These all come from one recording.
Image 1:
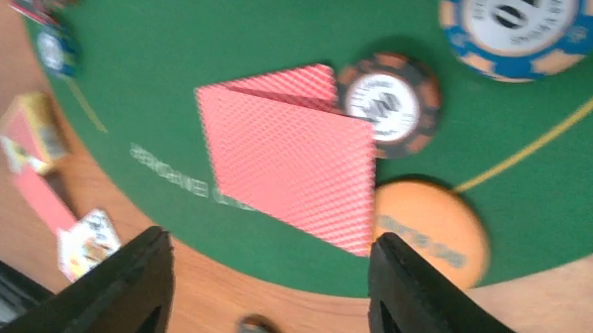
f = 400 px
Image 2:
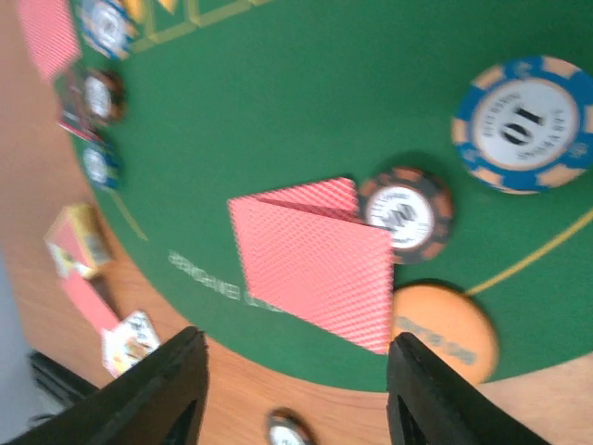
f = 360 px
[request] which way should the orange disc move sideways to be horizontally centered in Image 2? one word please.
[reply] left
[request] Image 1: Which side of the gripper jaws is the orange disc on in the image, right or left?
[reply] right
